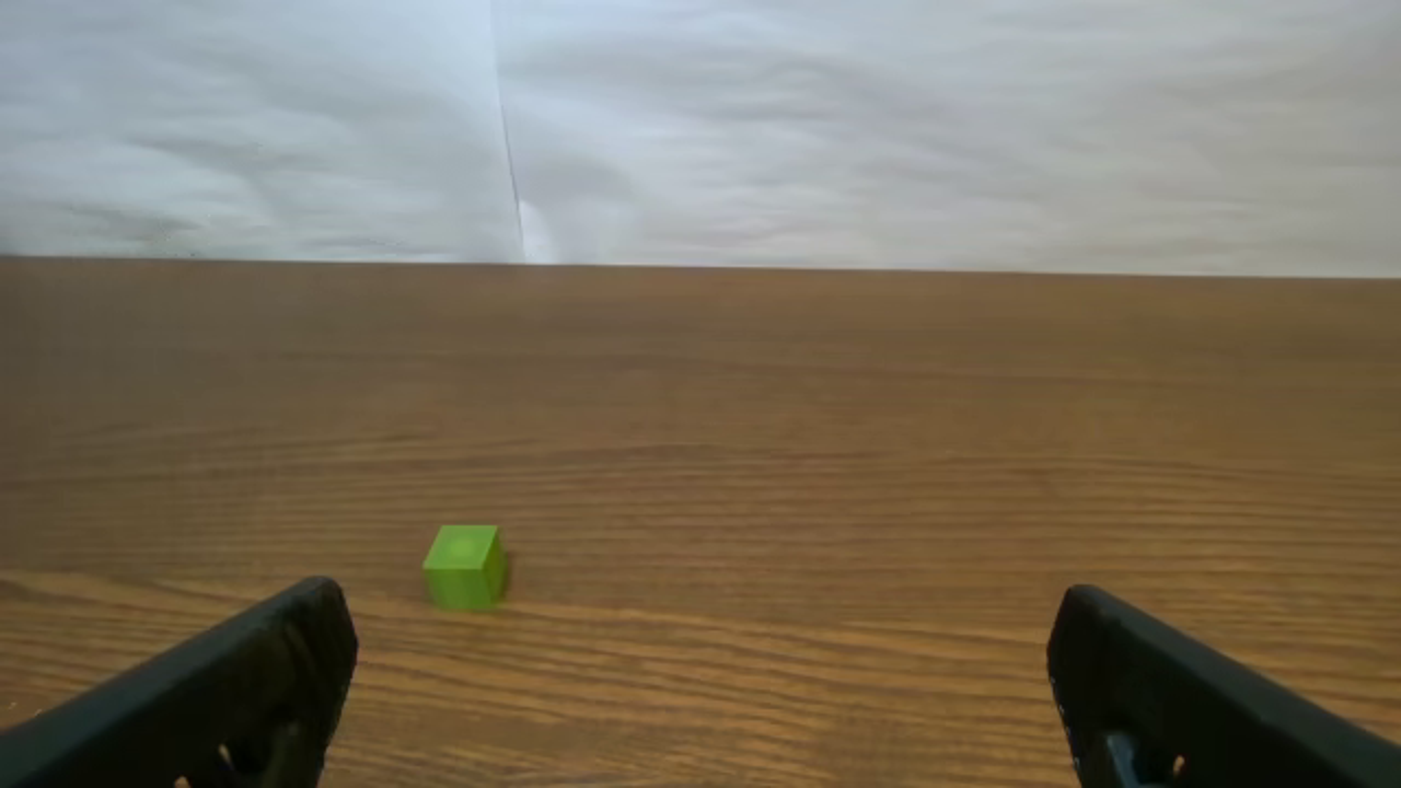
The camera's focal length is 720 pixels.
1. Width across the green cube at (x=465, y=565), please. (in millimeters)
34 mm
